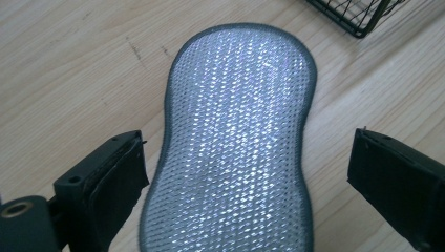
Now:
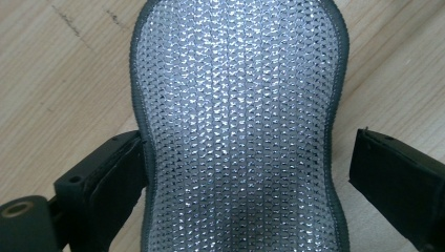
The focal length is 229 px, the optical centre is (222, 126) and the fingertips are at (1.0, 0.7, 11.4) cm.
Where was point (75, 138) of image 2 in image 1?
[116, 124]
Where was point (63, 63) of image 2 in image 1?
[124, 75]
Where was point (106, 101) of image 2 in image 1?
[145, 101]
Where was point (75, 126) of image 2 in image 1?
[119, 116]
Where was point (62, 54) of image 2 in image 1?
[125, 69]
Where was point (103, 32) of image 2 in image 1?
[156, 58]
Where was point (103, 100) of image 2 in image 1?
[144, 100]
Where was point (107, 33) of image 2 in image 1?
[158, 59]
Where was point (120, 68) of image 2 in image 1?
[160, 81]
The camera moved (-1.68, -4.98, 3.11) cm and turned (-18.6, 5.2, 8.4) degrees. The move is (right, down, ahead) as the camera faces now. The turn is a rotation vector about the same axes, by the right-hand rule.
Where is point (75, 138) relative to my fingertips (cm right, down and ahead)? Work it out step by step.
Match in image 1: (116, 124)
Lens distortion: small
Without the rotation = (116, 124) rotated by (18.6, -5.2, -8.4) degrees = (79, 64)
Parallax in y = 64 − 138 = -74 px
Pixels from centre = 64 − 126 = -62 px
Depth = (focal length × move down − pixels from centre × move ahead) / parallax = (229 × (-4.98) − (-62) × 3.11) / (-74) = (-1140.42 − (-192.82)) / (-74) = -947.6 / (-74) = 12.8 cm
Right of the camera ≈ -8.4 cm
Down from the camera ≈ 0.7 cm
Offset = (right, down, depth) − fingertips = (-8.4, 0.7, 12.8) − (1.0, 0.7, 11.4) = (-9.4, 0.0, 1.4) cm
Between the fingers? no
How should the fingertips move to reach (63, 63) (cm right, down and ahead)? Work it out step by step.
Match in image 1: (124, 75)
Lens distortion: small
Without the rotation = (124, 75) rotated by (18.6, -5.2, -8.4) degrees = (69, 3)
Parallax in y = 3 − 63 = -60 px
Pixels from centre = 3 − 126 = -123 px
Depth = (focal length × move down − pixels from centre × move ahead) / parallax = (229 × (-4.98) − (-123) × 3.11) / (-60) = (-1140.42 − (-382.53)) / (-60) = -757.89 / (-60) = 12.6 cm
Right of the camera ≈ -8.9 cm
Down from the camera ≈ -3.5 cm
Offset = (right, down, depth) − fingertips = (-8.9, -3.5, 12.6) − (1.0, 0.7, 11.4) = (-9.9, -4.2, 1.2) cm
Between the fingers? no
